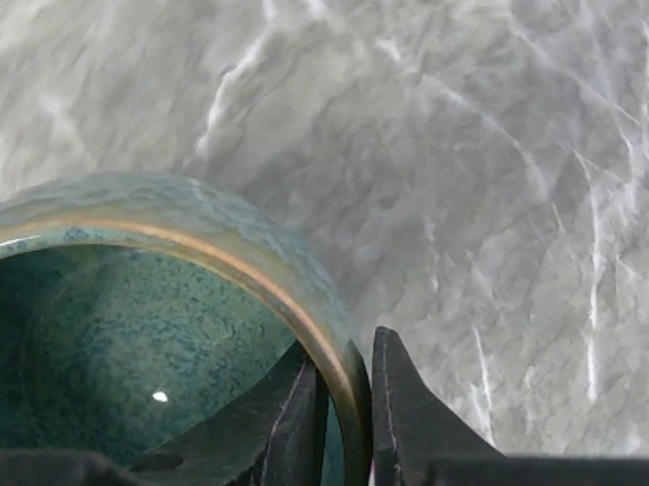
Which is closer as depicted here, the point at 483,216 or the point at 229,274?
the point at 229,274

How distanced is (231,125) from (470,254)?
0.098 m

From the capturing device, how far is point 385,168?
0.773 ft

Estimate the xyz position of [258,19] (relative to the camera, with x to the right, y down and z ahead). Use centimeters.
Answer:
(-2.3, -7.7, 22.9)

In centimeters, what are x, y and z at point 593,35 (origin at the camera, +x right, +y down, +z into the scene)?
(10.2, -7.8, 24.1)

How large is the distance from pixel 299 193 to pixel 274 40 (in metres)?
0.053

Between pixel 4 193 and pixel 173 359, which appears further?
pixel 4 193

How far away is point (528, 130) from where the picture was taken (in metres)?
0.240

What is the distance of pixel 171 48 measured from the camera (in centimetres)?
22.7

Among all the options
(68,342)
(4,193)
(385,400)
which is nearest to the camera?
(385,400)

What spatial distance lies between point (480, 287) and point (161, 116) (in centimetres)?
12.9

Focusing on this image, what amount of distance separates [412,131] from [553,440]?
0.430 ft

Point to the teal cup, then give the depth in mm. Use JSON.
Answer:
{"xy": [80, 330], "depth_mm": 156}

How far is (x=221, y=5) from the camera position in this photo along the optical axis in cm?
22.8

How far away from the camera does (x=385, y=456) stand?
76 millimetres

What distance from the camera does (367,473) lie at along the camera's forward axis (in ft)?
0.377

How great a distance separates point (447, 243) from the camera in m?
0.239

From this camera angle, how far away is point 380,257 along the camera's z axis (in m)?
0.237
